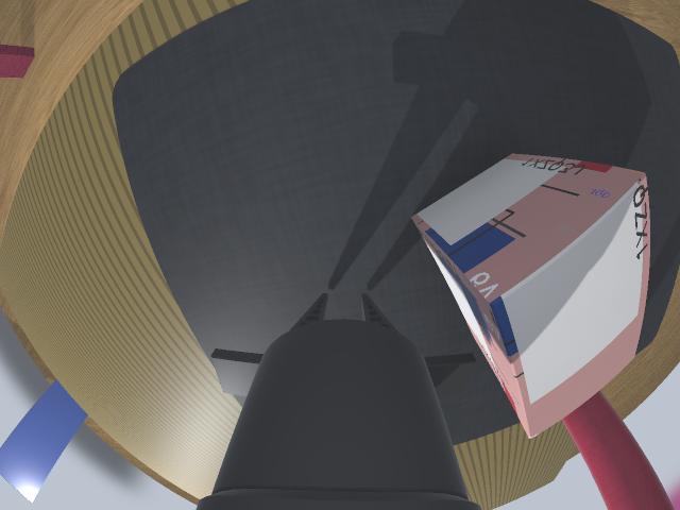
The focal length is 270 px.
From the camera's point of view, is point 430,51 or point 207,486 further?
point 207,486

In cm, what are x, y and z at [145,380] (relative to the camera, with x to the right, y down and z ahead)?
(-22.0, 14.2, 22.3)

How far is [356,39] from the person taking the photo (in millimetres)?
114

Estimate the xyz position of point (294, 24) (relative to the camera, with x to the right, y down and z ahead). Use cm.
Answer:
(-2.6, -13.0, 11.1)

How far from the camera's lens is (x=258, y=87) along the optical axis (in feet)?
0.412

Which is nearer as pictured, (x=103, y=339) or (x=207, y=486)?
(x=103, y=339)

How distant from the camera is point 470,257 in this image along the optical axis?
0.083 metres

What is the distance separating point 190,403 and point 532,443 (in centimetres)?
48.9

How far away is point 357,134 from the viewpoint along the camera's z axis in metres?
0.135

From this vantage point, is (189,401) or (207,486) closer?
(189,401)

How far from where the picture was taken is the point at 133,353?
20.7 centimetres

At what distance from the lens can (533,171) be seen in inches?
3.90

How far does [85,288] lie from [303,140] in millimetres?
259

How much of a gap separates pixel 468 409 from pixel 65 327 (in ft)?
1.617

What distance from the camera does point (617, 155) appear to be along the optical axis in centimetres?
12.3

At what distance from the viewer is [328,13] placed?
0.108 metres

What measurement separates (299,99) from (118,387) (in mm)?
391
